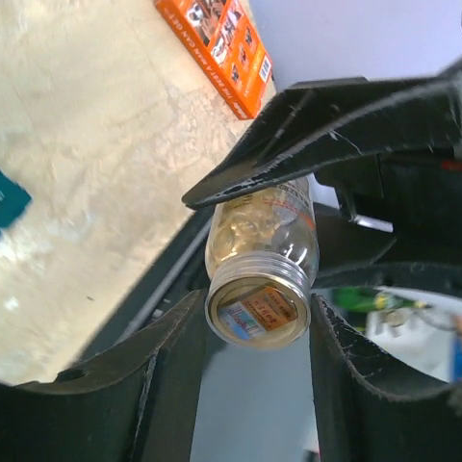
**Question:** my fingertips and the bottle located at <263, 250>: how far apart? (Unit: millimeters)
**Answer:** 20 millimeters

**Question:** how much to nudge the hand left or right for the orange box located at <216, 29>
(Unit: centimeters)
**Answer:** left: 5.8 centimeters

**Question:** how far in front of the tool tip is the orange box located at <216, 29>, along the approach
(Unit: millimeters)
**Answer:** 362 millimeters

